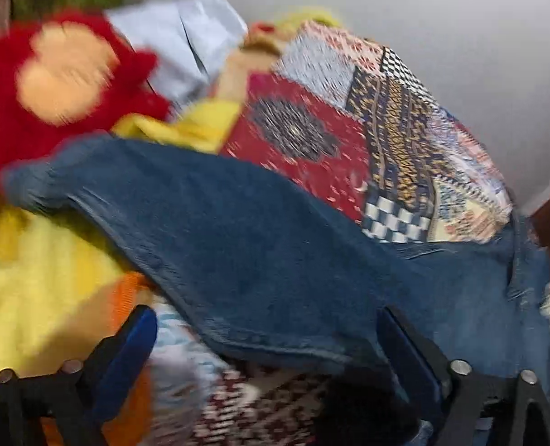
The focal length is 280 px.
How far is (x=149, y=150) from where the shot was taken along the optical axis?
0.174 m

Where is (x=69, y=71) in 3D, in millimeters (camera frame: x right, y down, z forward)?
(-219, -166, 205)

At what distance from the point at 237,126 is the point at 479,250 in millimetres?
298

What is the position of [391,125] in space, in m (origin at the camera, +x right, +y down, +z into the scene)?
(0.195, -0.163, 0.416)

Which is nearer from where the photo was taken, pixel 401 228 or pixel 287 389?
pixel 287 389

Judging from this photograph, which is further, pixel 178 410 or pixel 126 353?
pixel 178 410

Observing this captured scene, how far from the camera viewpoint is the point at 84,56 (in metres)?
0.220

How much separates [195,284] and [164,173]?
7.2cm

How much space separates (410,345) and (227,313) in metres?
0.094

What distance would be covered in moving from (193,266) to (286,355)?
67 millimetres

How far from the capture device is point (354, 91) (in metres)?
0.420

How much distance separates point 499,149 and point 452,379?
6.582ft

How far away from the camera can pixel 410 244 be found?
27.5 centimetres

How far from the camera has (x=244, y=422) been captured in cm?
15.5

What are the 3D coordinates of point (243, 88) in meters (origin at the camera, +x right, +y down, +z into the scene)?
(-0.039, -0.171, 0.324)

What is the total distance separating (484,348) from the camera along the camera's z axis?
202mm

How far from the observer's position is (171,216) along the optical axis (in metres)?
0.146

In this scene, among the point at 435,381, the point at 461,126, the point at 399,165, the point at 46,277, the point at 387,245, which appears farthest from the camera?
the point at 461,126

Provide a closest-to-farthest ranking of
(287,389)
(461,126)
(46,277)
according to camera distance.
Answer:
(46,277), (287,389), (461,126)

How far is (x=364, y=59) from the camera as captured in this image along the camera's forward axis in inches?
18.87

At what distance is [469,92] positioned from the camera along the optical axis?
1144 millimetres

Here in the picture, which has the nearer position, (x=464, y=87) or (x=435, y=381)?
(x=435, y=381)

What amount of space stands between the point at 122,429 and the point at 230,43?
0.685 metres
